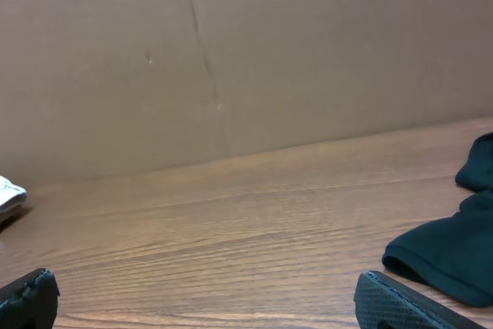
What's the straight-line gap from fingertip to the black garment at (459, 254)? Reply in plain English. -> Straight-line range from the fingertips to the black garment: 12.1 inches.
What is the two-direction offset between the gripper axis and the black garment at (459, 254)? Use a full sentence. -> The in-plane displacement from the gripper axis to the black garment at (459, 254) amounts to 9.1 inches to the right and 4.7 inches down.
